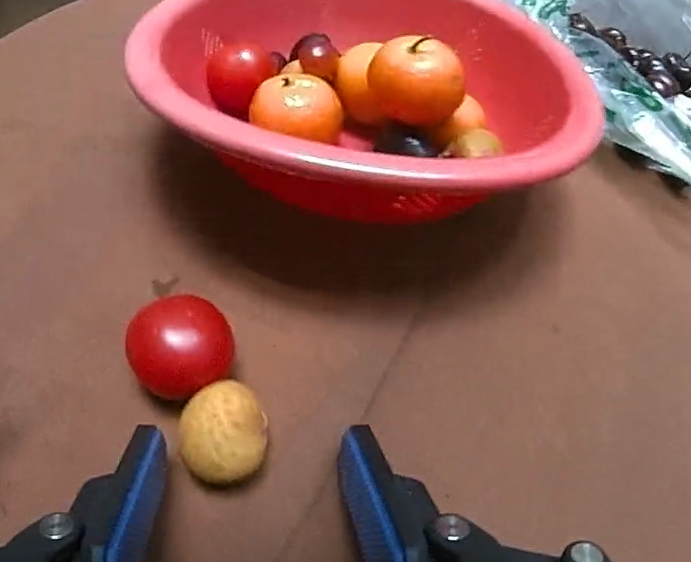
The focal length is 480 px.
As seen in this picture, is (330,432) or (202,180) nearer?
(330,432)

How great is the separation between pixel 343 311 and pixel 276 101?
0.087 meters

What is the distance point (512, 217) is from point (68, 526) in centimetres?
19.4

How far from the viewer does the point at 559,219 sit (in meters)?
0.202

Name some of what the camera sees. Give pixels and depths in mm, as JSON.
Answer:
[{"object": "red colander", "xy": [403, 173], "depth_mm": 117}, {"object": "red tomato", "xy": [180, 346], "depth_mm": 118}, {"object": "small yellow fruit", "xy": [223, 433], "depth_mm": 107}]

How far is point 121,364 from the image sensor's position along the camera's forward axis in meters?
0.139

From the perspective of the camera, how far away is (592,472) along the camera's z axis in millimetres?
135

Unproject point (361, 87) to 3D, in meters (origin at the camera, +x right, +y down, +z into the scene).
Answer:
(0.010, -0.084, 0.194)

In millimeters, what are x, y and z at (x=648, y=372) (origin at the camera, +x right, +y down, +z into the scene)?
(124, 33, 160)

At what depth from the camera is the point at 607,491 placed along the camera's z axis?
131 mm

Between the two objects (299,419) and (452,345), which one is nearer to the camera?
(299,419)

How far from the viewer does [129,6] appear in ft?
1.038

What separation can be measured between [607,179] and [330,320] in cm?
17.9

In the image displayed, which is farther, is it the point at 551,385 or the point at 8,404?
the point at 551,385

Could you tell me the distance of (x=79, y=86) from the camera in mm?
237

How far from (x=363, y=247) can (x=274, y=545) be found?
0.109m

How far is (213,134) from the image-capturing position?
0.397ft

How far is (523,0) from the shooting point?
9.05 inches
